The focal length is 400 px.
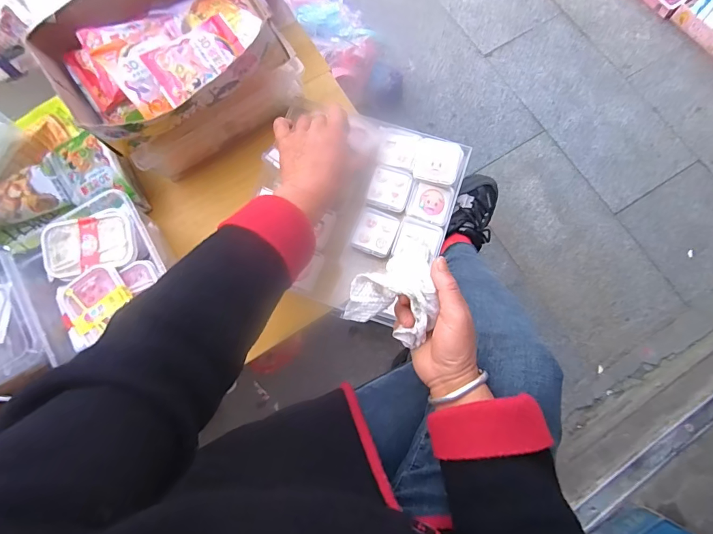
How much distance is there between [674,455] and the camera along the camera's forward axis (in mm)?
807

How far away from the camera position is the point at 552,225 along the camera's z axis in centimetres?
99.3

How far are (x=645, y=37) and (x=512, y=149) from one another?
1.763 feet

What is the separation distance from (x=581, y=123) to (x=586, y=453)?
83.1cm

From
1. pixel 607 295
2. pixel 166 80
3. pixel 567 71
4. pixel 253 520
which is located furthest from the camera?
pixel 567 71

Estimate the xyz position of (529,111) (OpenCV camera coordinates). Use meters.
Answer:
(0.492, -0.440, 1.063)

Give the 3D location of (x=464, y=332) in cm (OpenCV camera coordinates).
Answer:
(9.8, 5.7, 35.4)

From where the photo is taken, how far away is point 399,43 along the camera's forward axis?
3.713ft

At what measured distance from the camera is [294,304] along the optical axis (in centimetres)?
51.7

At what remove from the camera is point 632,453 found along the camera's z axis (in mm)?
826

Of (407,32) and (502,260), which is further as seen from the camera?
(407,32)

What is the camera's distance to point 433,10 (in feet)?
3.736

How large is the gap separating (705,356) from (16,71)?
1.305 m

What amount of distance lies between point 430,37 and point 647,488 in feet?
4.084

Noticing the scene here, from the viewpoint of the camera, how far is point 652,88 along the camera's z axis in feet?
3.405

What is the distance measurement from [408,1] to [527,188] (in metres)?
0.676

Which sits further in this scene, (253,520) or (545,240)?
(545,240)

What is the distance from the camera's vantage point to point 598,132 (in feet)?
3.377

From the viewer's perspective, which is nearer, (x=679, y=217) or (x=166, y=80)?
(x=166, y=80)

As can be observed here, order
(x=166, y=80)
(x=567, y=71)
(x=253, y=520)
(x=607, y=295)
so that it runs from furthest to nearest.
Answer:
(x=567, y=71), (x=607, y=295), (x=166, y=80), (x=253, y=520)

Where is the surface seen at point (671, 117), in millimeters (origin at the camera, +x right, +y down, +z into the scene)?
(872, -414, 1014)

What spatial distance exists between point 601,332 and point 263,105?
89.1cm

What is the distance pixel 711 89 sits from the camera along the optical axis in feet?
3.336
